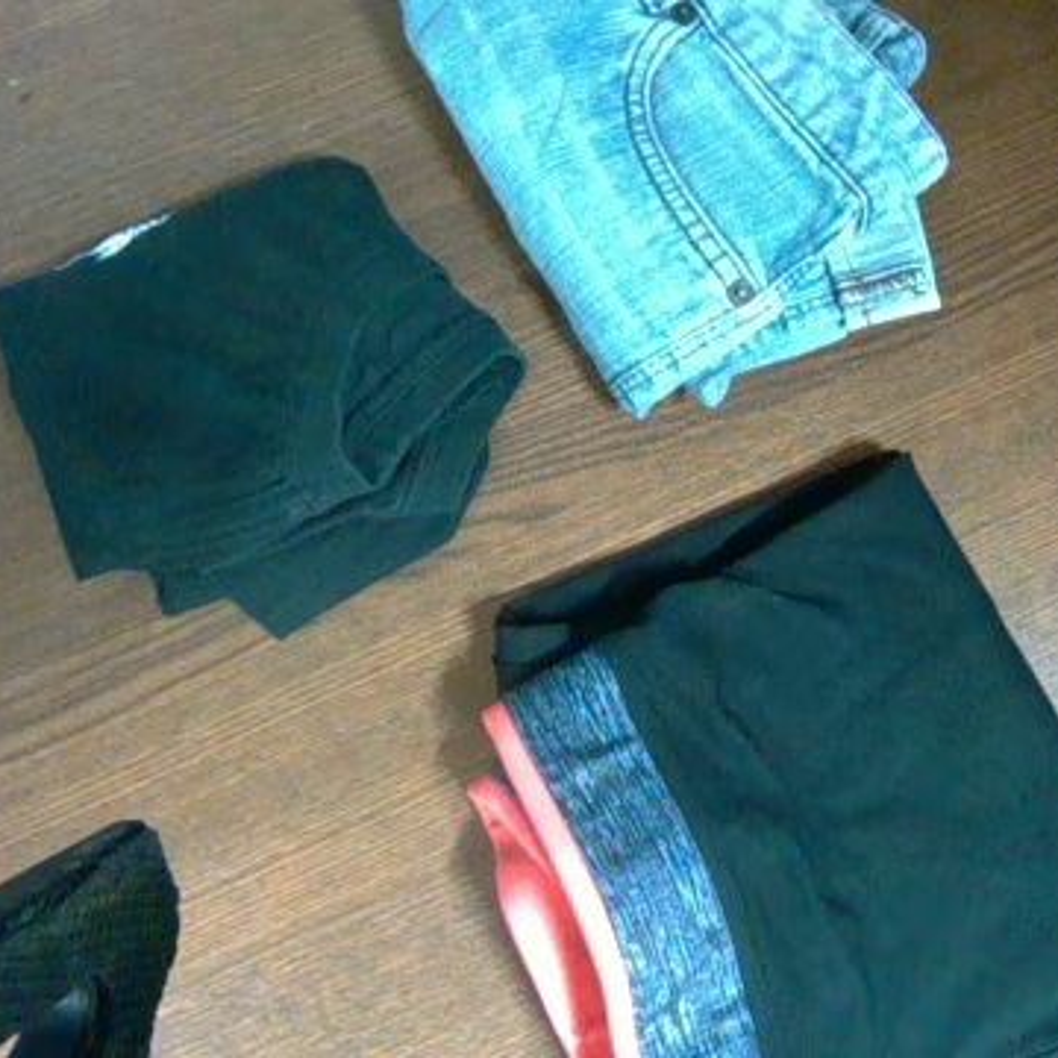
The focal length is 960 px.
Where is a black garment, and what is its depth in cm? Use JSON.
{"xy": [263, 371], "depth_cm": 33.8}
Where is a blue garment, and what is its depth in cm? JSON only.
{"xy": [706, 145], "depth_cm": 35.1}
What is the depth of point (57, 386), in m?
0.337
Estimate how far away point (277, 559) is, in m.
0.342
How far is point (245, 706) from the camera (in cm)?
34.9
